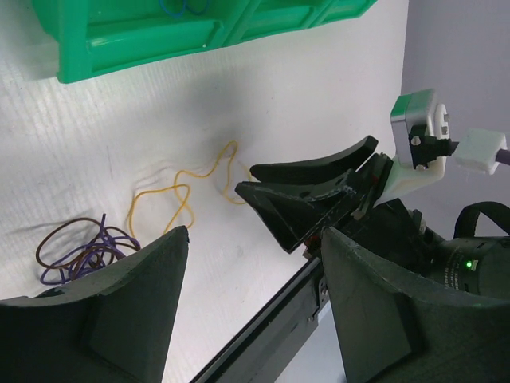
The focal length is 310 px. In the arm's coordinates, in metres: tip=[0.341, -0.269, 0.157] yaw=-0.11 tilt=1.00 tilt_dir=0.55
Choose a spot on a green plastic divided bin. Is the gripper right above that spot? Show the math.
Green plastic divided bin: at (105, 36)
Going straight down, the gripper lands at: (111, 180)
Gap right in the image ≈ -0.011 m
Gap up in the image ≈ 0.091 m
Image right, in the arm's axes = (cos(yaw), sin(yaw)) = (cos(-0.11), sin(-0.11)) = (0.994, -0.110)
Image up, in the arm's axes = (-sin(yaw), cos(yaw)) = (0.110, 0.994)
Move = gap right · image right + gap up · image up = -0.011 · (0.994, -0.110) + 0.091 · (0.110, 0.994) = (-0.001, 0.092) m
Target = tip + move = (0.341, -0.269) + (-0.001, 0.092) = (0.340, -0.177) m
Length of the move = √((-0.001)² + 0.092²) = 0.092 m
Lined up (within 0.02 m)? 0.092 ≥ 0.02, so no
